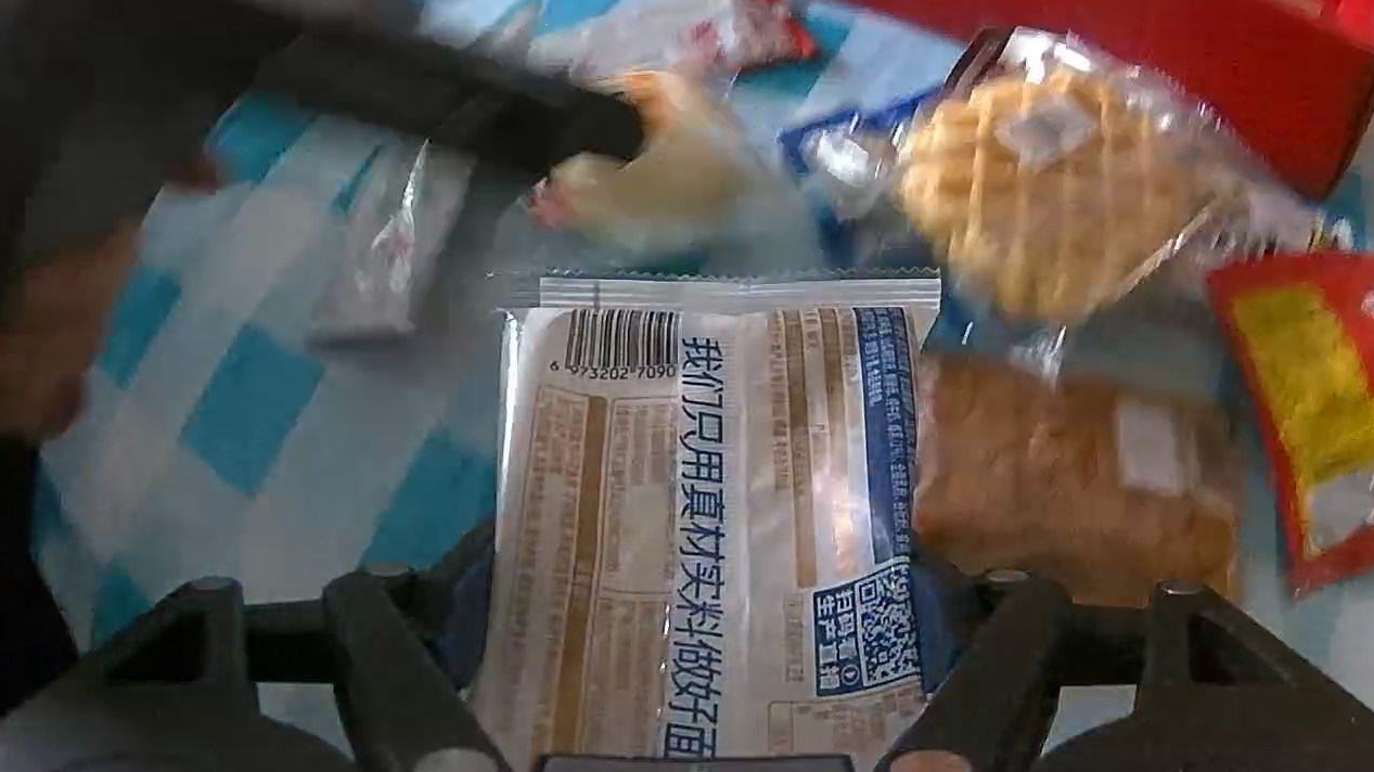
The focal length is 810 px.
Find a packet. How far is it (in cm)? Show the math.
Position in the image: (705, 463)
Edges: (498, 514), (910, 532)
Span in the image = sqrt((910 - 498)**2 + (532 - 514)**2) = 412 px
True span ~ 6.6 cm
Distance = focal length * true span / span in the image = 810 * 6.6 / 412 = 13.0 cm
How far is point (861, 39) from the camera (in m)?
0.301
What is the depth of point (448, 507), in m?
0.226
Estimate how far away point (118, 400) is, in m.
0.276
